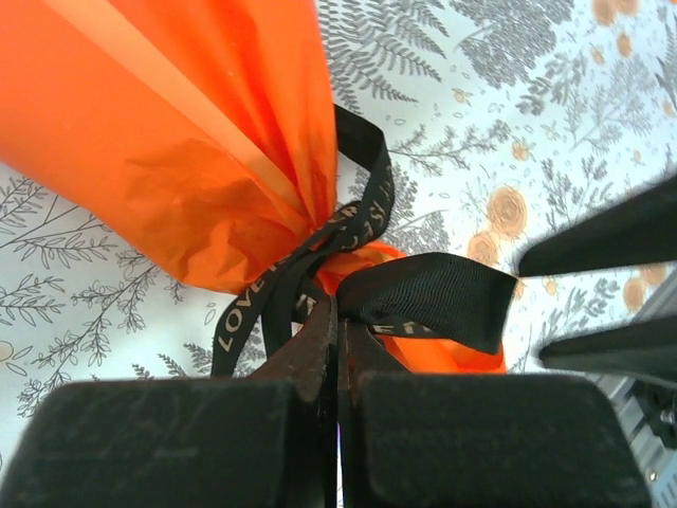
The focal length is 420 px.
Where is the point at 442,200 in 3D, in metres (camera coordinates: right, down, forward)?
(0.075, -0.038, 0.289)

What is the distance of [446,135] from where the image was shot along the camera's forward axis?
29.5 cm

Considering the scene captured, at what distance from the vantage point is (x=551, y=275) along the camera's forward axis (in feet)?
0.404

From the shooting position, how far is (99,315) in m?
0.200

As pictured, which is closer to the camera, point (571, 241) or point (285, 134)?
point (571, 241)

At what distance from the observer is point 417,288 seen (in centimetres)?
12.4

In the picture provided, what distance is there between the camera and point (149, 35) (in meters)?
0.176

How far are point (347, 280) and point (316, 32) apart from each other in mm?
129

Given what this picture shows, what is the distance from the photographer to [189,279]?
7.54 inches

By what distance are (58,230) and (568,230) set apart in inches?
8.40

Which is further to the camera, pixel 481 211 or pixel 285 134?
pixel 481 211

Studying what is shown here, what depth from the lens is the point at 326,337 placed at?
0.103 meters

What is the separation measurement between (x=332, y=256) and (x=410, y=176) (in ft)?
0.360

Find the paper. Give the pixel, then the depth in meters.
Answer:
(159, 127), 0.165 meters

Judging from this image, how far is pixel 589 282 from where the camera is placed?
13.50 inches

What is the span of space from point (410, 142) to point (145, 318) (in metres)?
0.198

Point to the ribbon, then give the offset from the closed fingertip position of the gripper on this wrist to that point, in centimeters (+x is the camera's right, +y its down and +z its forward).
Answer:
(423,292), offset (2.5, -0.7, -2.5)

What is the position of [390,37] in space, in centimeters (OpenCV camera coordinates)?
(3.9, -14.9, 28.3)

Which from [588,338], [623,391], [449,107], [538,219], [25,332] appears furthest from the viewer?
[623,391]
